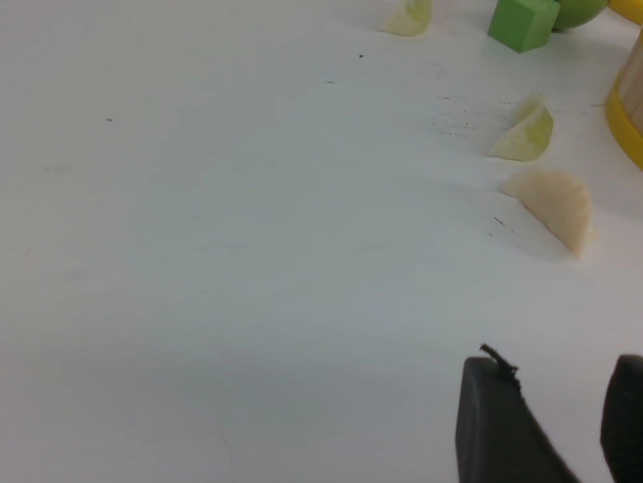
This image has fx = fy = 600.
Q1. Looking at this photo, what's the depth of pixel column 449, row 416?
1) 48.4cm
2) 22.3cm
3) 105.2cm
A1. 2) 22.3cm

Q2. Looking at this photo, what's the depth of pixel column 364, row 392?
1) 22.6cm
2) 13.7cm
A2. 1) 22.6cm

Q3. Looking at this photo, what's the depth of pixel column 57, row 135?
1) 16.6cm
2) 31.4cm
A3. 2) 31.4cm

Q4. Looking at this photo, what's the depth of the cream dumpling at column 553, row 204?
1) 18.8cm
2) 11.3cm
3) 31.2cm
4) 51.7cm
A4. 3) 31.2cm

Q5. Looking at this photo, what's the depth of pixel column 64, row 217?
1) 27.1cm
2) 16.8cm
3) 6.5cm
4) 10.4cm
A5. 1) 27.1cm

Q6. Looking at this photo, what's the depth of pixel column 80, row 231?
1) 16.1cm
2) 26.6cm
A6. 2) 26.6cm

